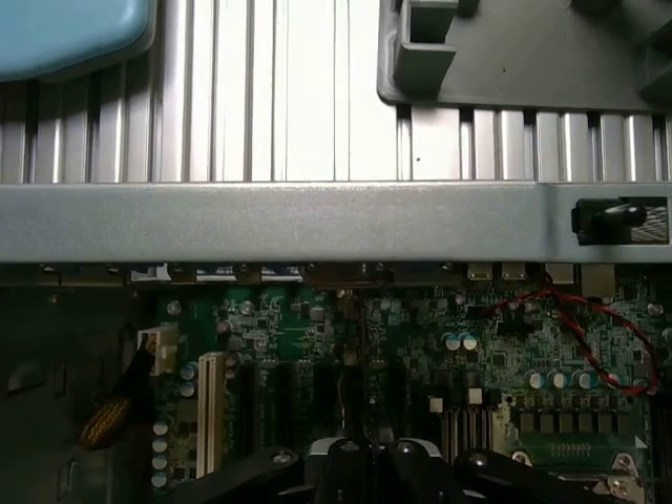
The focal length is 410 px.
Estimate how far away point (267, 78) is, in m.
0.262
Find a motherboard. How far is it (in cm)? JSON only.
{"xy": [475, 364], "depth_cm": 22.9}
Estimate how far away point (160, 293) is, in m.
0.235
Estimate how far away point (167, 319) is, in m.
0.234
